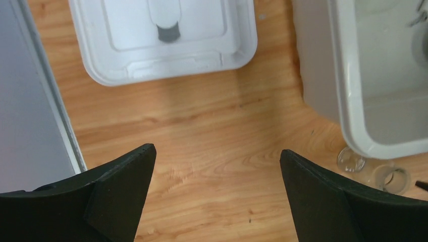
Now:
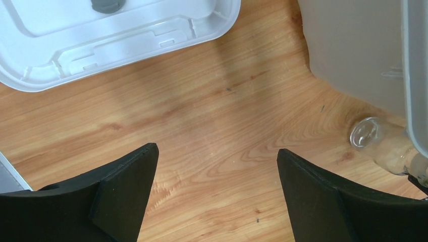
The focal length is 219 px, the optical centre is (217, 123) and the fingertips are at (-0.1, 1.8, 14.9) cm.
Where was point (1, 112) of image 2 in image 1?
[82, 96]
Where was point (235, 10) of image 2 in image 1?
[253, 51]
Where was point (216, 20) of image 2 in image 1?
[238, 56]
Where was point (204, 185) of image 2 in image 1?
[210, 179]
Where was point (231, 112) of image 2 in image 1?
[240, 124]
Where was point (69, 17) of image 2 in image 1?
[142, 42]
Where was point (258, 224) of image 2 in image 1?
[250, 224]
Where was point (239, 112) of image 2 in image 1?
[246, 125]
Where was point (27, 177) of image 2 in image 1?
[82, 147]
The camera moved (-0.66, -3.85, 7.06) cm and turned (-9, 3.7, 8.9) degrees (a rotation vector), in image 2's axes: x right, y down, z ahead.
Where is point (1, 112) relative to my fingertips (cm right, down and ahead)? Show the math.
In image 1: (82, 96)
Lens distortion: small
Without the rotation = (82, 96) rotated by (9, -3.7, -8.9) degrees = (52, 82)
Shift in x = 52 - 1 = 51 px
Pixels from centre = 52 - 217 = -165 px
Depth = (focal length * move right - pixels from centre * move ahead) / shift = (219 * (-0.66) - (-165) * 7.06) / 51 = (-144.54 - (-1164.9)) / 51 = 1020.36 / 51 = 20.0 cm
Right of the camera ≈ -20.0 cm
Down from the camera ≈ -1.0 cm
Offset = (right, down, depth) - fingertips = (-20.0, -1.0, 20.0) - (-0.1, 1.8, 14.9) = (-19.9, -2.8, 5.1) cm
If I closed now, would that point be between the fingertips? no
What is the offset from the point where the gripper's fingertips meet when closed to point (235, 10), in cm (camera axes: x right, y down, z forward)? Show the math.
In image 1: (253, 51)
Lens distortion: small
Without the rotation = (253, 51) rotated by (9, -3.7, -8.9) degrees = (226, 7)
Shift in x = 226 - 235 = -9 px, too small to triangulate
Depth ≈ 19.2 cm
Right of the camera = (x - centre x) * depth / focal length = (235 - 217) * 19.2 / 219 = 1.6 cm
Down from the camera = (y - centre y) * depth / focal length = (10 - 123) * 19.2 / 219 = -9.9 cm
Offset = (right, down, depth) - fingertips = (1.6, -9.9, 19.2) - (-0.1, 1.8, 14.9) = (1.7, -11.7, 4.3) cm
If I closed now, would that point be between the fingertips? no
